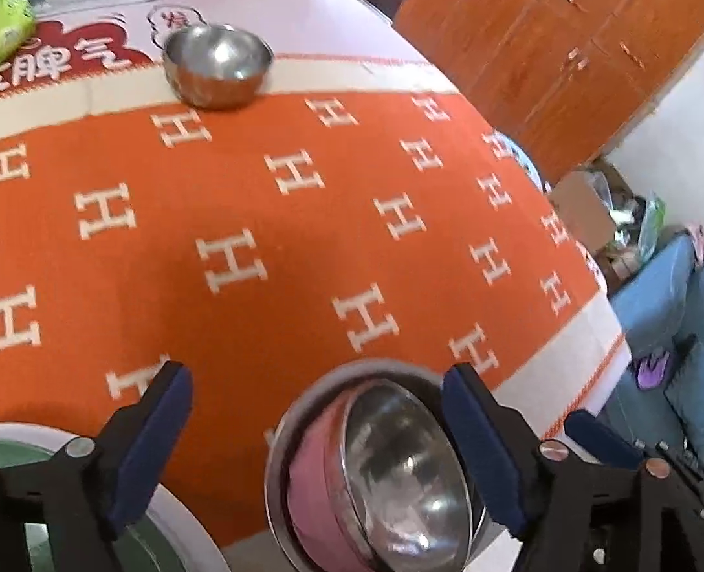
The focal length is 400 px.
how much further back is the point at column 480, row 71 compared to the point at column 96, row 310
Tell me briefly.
151.6 cm farther.

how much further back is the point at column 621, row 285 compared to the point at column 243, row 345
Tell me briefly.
118.5 cm farther.

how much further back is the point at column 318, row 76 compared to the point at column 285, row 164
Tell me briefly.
9.6 cm farther.

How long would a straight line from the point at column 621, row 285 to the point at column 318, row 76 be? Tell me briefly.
Around 159.7 cm.

